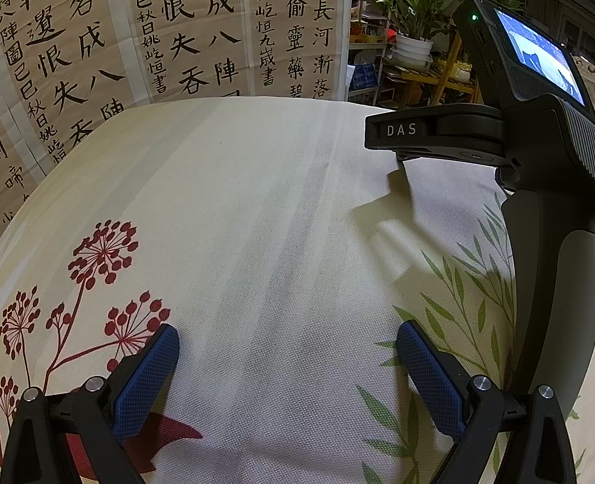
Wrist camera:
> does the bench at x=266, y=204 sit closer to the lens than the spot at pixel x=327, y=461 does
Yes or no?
No
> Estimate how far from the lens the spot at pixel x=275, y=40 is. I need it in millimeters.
585 millimeters
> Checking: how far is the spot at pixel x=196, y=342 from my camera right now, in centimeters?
10.9 centimeters
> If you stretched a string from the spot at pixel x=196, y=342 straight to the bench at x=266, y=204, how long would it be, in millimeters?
91 millimeters
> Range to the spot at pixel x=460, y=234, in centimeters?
15.2 centimeters
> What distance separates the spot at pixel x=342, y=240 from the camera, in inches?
5.7 inches
